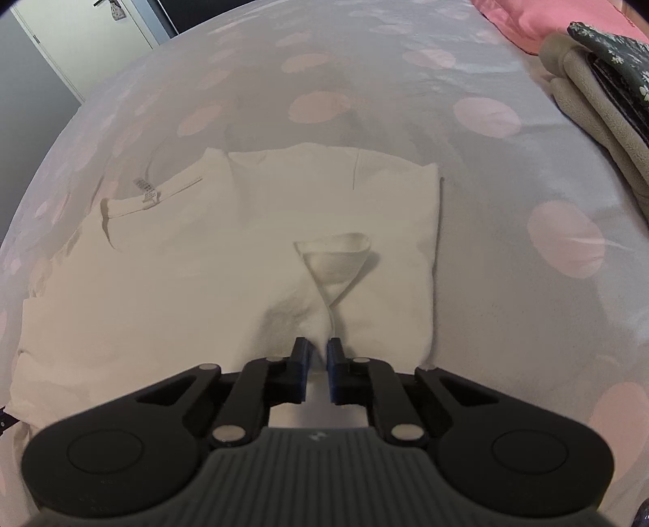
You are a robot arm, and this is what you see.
The sleeve cuff at (337, 255) and the point at (133, 167) sit about 369 mm from each other.
Ranking the sleeve cuff at (337, 255) and the point at (399, 201) by depth, the farther comes out as the point at (399, 201).
The point at (133, 167) lies at roughly 363 mm from the camera.
Taking depth into account, the point at (399, 201) and the point at (453, 277) are 65 mm apart.
The distance between the lens and the point at (453, 277) is 182 mm.
